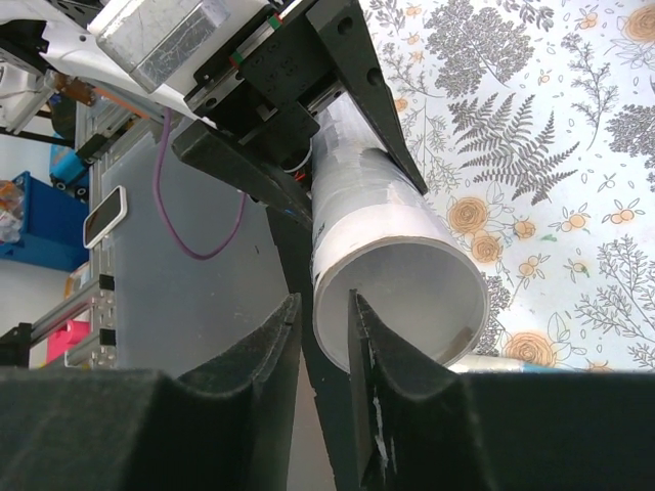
the point at (636, 145)/the point at (106, 455) farther from lens: the point at (636, 145)
the point at (418, 178)/the point at (37, 49) farther from lens: the point at (37, 49)
the point at (256, 108)/the point at (72, 325) farther from lens: the point at (72, 325)
the point at (475, 234) distance to camera: 40.6cm
